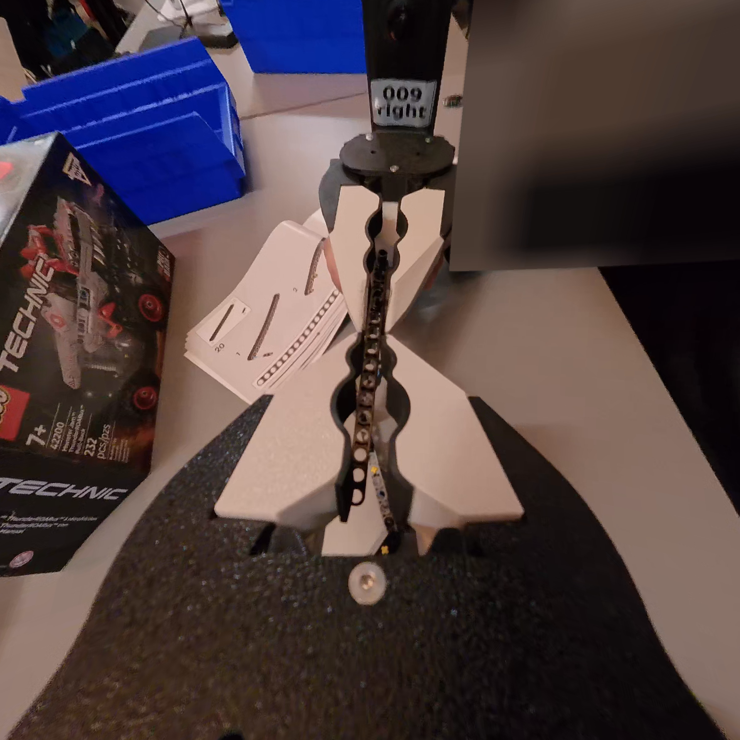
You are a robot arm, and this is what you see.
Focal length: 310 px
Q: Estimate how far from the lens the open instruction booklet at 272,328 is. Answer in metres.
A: 0.316 m
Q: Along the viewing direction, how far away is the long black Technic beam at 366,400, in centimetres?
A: 13.3 cm
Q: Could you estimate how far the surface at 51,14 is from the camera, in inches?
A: 91.7 in
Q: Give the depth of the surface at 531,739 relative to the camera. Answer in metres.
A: 0.037 m
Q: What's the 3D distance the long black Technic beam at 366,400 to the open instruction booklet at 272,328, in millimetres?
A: 214 mm
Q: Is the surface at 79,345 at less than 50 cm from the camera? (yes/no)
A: yes
